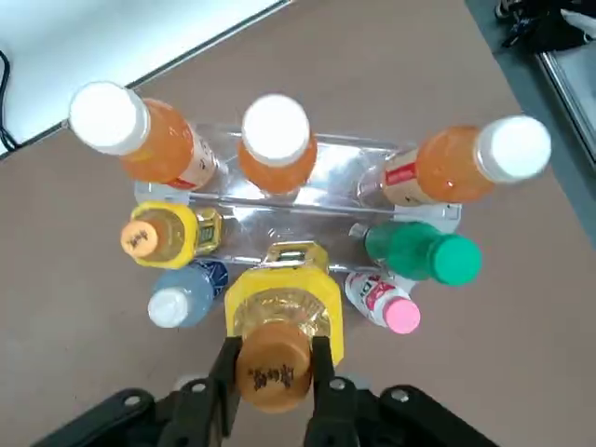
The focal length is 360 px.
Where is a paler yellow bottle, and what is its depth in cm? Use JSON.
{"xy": [284, 302], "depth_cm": 16.5}
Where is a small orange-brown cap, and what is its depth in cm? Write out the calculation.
Location: (274, 358)
Edges: (273, 322), (273, 412)
Apparent size = 412 − 322 = 90 px
Physical size ≈ 3.1 cm
Depth = focal length × physical size ÷ apparent size = 360 × 3.1 ÷ 90 = 12.4 cm
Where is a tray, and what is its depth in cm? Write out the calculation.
Location: (340, 197)
Edges: (135, 187), (460, 214)
Apparent size = √((460 − 135)² + (214 − 187)²) = 326 px
Physical size ≈ 34.6 cm
Depth = focal length × physical size ÷ apparent size = 360 × 34.6 ÷ 326 = 38.2 cm
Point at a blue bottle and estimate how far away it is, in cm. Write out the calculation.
Location: (184, 292)
Edges: (162, 275), (209, 308)
Apparent size = √((209 − 162)² + (308 − 275)²) = 57 px
Physical size ≈ 6.4 cm
Depth = focal length × physical size ÷ apparent size = 360 × 6.4 ÷ 57 = 40.4 cm
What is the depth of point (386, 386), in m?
0.607
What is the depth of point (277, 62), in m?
0.582
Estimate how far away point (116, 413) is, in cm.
9.6
